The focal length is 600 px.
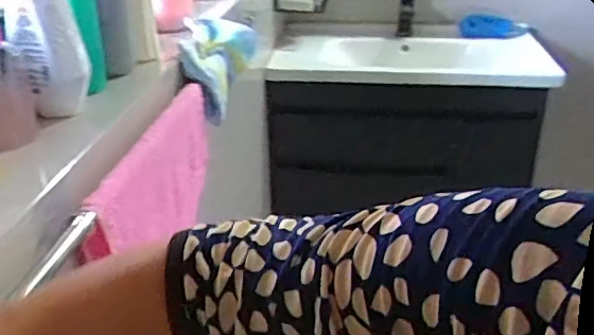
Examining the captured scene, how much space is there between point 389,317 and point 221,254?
0.408 ft

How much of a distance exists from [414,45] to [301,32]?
37.0cm

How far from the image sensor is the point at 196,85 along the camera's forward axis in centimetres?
91.1

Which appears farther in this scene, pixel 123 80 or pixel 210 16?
pixel 210 16

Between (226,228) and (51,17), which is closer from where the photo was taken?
(226,228)

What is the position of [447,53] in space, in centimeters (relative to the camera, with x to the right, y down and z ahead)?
(46.9, -35.6, 188.5)

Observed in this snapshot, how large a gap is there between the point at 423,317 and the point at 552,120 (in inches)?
61.80

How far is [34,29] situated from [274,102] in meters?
1.02

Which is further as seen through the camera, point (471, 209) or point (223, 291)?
point (223, 291)

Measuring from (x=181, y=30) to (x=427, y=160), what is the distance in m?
0.92

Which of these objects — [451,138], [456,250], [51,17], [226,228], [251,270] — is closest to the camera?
[456,250]

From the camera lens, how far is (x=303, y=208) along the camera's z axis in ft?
5.74

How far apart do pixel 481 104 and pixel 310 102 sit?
18.40 inches

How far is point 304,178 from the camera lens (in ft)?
5.62

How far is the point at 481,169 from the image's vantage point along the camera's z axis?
1.72m

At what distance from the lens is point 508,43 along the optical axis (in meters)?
1.91

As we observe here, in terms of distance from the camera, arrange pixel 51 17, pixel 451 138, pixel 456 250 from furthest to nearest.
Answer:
1. pixel 451 138
2. pixel 51 17
3. pixel 456 250

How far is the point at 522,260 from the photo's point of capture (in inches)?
9.00

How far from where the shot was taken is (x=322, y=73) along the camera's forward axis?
65.26 inches

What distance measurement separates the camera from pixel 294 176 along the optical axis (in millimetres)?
1706

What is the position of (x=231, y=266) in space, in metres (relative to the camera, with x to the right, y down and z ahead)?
(-0.038, 0.057, 0.348)

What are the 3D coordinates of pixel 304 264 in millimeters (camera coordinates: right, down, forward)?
(4, 52, 321)

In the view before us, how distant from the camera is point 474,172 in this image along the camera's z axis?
5.605 ft
